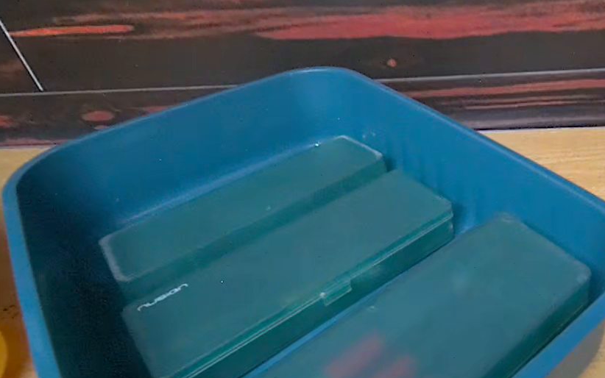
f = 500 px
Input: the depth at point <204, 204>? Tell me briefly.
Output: Roughly 39.8 centimetres.
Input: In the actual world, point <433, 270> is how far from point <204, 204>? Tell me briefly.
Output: Just about 20.3 centimetres.
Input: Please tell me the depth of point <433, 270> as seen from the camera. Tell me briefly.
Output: 24.4 centimetres from the camera.
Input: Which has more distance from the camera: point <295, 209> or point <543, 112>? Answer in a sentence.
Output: Point <543, 112> lies farther out.
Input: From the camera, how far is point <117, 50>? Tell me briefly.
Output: Roughly 57.0 centimetres.
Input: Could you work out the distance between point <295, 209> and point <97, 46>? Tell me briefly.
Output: 30.4 centimetres
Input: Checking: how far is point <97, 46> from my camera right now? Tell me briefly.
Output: Approximately 57.5 centimetres.
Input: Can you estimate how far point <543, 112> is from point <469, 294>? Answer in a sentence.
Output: That's roughly 31.6 centimetres.
